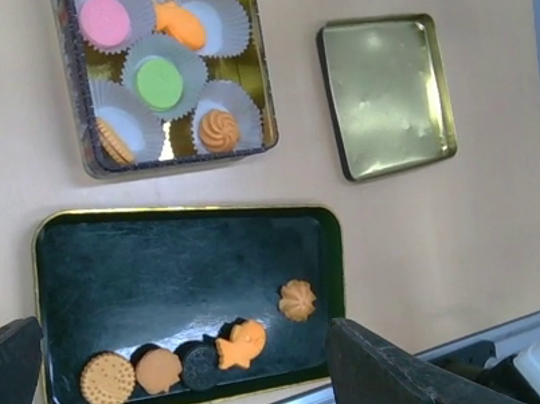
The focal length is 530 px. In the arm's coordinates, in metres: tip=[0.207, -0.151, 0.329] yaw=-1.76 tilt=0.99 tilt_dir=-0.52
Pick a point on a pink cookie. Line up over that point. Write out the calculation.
Pink cookie: pixel (106, 23)
Where the gripper would land: (29, 302)
Offset right in the image ≈ 0.059 m
Offset up in the image ≈ 0.235 m
Image right, in the arm's axes = (cos(yaw), sin(yaw)) = (cos(-1.76), sin(-1.76)) = (-0.188, -0.982)
Image up, in the arm's axes = (-sin(yaw), cos(yaw)) = (0.982, -0.188)
Move = offset right × image right + offset up × image up = 0.059 × (-0.188, -0.982) + 0.235 × (0.982, -0.188) = (0.220, -0.102) m
Goal = tip + move = (0.207, -0.151) + (0.220, -0.102) = (0.427, -0.253) m
Distance to move = √(0.220² + (-0.102)²) = 0.242 m
Lined up before moving (within 0.02 m)? 0.242 ≥ 0.02, so no
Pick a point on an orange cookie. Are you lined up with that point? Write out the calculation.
Orange cookie: pixel (160, 365)
Where the gripper would land: (29, 302)
Offset right in the image ≈ 0.110 m
Offset up in the image ≈ -0.058 m
Image right, in the arm's axes = (cos(yaw), sin(yaw)) = (cos(-1.76), sin(-1.76)) = (-0.188, -0.982)
Image up, in the arm's axes = (-sin(yaw), cos(yaw)) = (0.982, -0.188)
Move = offset right × image right + offset up × image up = 0.110 × (-0.188, -0.982) + (-0.058) × (0.982, -0.188) = (-0.078, -0.097) m
Goal = tip + move = (0.207, -0.151) + (-0.078, -0.097) = (0.129, -0.248) m
Distance to move = √((-0.078)² + (-0.097)²) = 0.124 m
Lined up (within 0.02 m)? 0.124 ≥ 0.02, so no
